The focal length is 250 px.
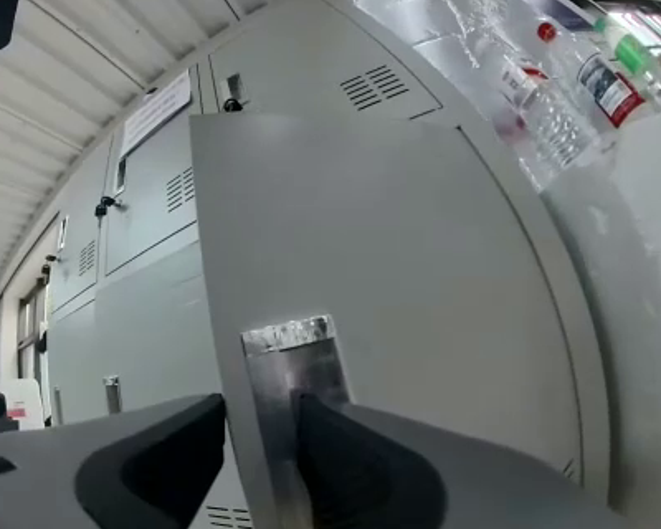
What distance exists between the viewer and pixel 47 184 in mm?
1184

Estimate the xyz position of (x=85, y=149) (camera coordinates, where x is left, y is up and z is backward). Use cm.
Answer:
(176.0, 91.0, -118.2)

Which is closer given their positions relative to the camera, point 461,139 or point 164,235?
point 461,139

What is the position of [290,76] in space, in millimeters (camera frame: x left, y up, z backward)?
(46, 279, -318)

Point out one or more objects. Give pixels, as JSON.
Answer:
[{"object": "metal handle plate", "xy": [288, 362]}]

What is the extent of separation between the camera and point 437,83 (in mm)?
262

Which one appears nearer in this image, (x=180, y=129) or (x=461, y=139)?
(x=461, y=139)

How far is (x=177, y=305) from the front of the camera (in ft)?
0.876

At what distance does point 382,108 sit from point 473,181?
0.464ft

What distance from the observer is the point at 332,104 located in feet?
0.939

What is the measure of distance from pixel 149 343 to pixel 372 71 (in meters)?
0.467

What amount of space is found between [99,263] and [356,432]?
510mm

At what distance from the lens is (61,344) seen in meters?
0.319

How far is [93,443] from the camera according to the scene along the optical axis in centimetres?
3.3

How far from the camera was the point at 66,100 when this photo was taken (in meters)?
0.834

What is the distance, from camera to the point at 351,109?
10.97 inches

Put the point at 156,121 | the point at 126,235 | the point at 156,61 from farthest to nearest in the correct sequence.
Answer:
the point at 156,61, the point at 156,121, the point at 126,235

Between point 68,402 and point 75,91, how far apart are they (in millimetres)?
1809
